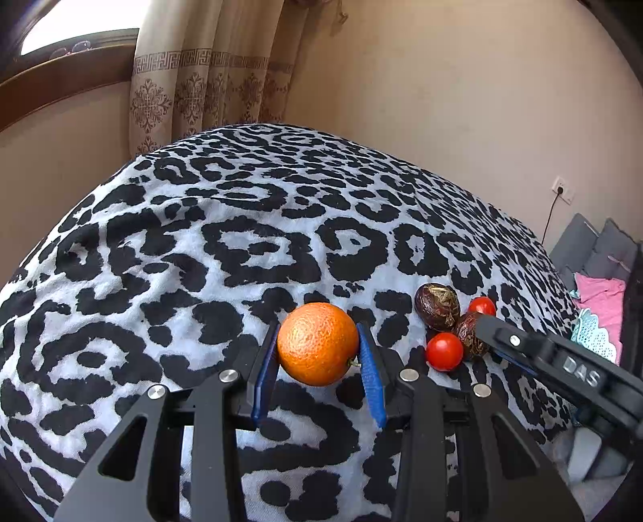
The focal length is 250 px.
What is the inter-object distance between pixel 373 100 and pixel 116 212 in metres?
1.131

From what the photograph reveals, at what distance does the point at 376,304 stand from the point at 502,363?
5.51 inches

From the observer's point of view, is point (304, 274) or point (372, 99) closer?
point (304, 274)

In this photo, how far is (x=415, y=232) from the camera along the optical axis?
25.8 cm

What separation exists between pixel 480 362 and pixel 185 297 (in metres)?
0.233

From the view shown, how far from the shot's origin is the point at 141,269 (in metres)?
0.144

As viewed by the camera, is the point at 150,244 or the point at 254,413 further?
the point at 150,244

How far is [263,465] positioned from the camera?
3.47 inches

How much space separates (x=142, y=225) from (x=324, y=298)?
16.2cm

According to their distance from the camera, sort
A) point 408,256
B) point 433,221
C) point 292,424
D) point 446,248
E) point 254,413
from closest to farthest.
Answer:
point 254,413 < point 292,424 < point 408,256 < point 446,248 < point 433,221

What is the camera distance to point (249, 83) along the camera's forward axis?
2.383ft

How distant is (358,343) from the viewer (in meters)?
0.107

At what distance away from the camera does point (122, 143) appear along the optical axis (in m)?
0.437

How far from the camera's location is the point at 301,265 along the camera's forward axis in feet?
0.622

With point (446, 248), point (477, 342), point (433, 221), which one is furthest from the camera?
point (433, 221)

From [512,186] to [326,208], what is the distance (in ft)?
3.892

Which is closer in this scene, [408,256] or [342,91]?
[408,256]

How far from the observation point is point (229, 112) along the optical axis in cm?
74.9

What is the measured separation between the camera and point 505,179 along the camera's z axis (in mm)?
910

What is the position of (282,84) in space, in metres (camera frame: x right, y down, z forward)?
(-0.186, -0.861, 0.971)

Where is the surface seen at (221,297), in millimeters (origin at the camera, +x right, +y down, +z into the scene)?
(-65, 24, 152)

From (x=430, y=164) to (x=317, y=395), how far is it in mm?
1162

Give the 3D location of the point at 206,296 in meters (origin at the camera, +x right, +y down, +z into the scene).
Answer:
(-0.075, 0.023, 0.149)
